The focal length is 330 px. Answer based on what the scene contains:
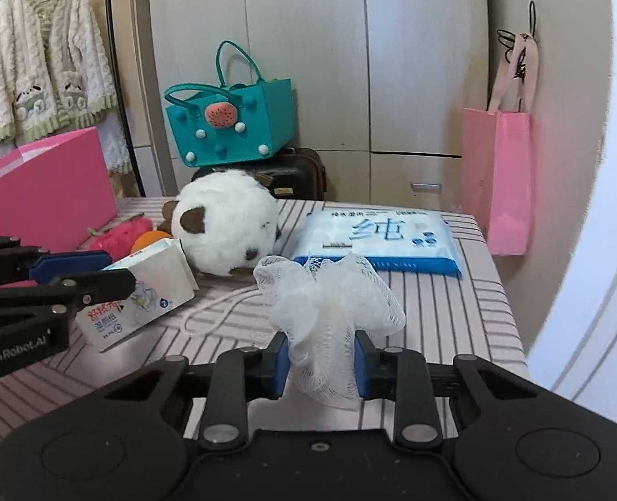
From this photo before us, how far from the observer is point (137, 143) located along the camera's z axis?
1265mm

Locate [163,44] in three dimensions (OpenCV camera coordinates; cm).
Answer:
(-49.2, -69.7, 91.0)

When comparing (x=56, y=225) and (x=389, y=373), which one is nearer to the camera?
(x=389, y=373)

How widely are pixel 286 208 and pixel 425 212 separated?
13.6 cm

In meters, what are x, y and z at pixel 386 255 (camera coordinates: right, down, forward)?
(0.054, 0.003, 0.231)

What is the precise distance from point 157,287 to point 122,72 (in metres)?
1.34

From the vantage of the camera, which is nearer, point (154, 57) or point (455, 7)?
point (455, 7)

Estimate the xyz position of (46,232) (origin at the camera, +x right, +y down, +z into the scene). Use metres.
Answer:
(-0.258, -0.020, 0.258)

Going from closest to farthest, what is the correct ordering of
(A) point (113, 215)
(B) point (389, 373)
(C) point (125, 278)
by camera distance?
1. (B) point (389, 373)
2. (C) point (125, 278)
3. (A) point (113, 215)

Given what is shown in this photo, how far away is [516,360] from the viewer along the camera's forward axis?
0.527 feet

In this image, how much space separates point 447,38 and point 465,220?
2.509ft

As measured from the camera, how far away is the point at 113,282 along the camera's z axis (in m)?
0.16

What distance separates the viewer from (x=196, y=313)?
0.21 metres

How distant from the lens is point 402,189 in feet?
3.41

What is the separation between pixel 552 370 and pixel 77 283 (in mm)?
638

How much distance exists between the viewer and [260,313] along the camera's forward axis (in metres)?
0.21

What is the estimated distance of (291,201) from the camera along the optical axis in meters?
0.35

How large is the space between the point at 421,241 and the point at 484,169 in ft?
1.76

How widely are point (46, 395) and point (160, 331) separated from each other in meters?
0.09

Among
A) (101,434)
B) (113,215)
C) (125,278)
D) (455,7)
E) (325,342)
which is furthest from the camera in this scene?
(455,7)

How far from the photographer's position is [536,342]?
0.43 m

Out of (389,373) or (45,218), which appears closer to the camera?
(389,373)

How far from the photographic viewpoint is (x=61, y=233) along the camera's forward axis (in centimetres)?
27.8
